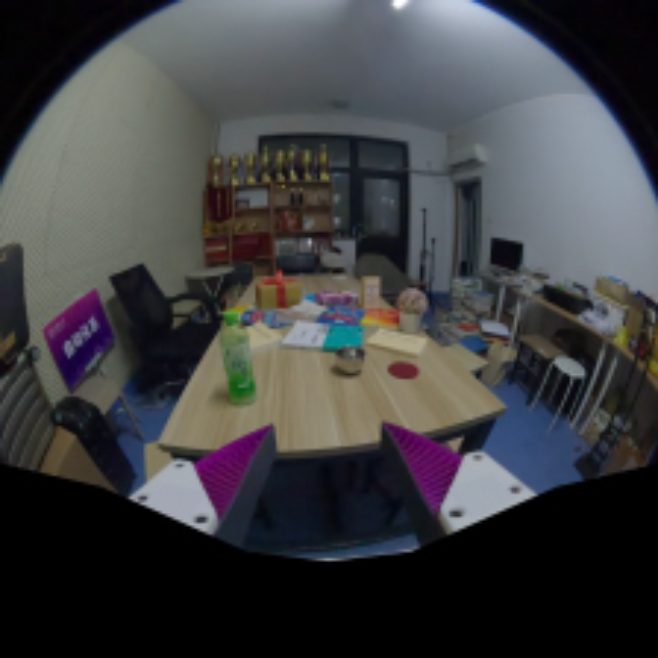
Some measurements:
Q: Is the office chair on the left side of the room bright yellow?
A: No, it's black.
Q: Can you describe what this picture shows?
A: A wide-angle view of a cluttered office or workroom, with a wooden table holding a bottle, papers and a gift box, trophies on a shelf at the back, and gripper jaws in front.
Q: Out of the long wooden table @ column 295, row 412 and the spot @ column 348, row 356, which is closer in?
A: Closer: the long wooden table
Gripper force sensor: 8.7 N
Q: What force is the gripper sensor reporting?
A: 8.7 N
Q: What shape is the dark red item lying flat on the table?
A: It looks round, like a flat disc.
